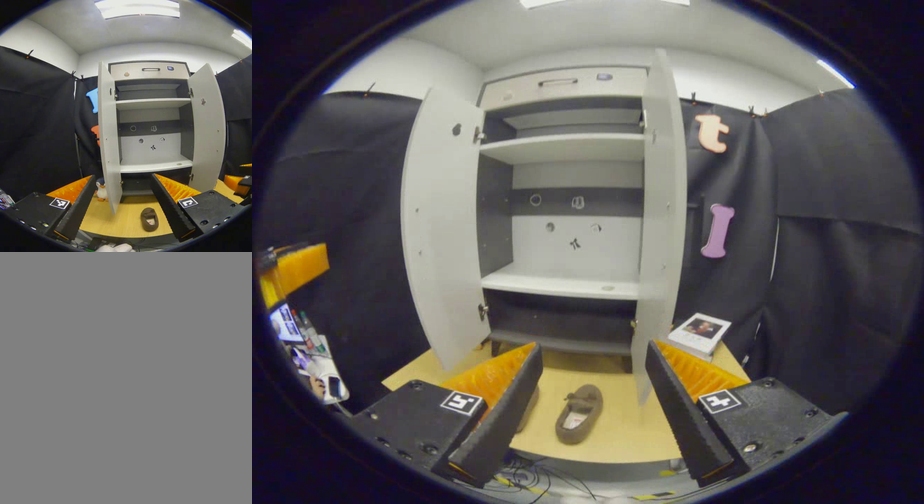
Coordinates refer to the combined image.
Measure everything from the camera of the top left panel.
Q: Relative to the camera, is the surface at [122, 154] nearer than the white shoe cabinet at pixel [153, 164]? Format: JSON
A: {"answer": false}
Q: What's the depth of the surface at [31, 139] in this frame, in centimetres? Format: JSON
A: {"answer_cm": 72.7}
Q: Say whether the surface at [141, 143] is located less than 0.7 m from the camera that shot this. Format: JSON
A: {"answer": false}
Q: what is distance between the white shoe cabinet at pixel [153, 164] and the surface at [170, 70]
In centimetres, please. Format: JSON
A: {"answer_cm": 77.2}
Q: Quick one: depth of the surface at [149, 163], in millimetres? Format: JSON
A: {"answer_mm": 786}
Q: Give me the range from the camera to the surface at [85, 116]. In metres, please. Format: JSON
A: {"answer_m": 1.397}
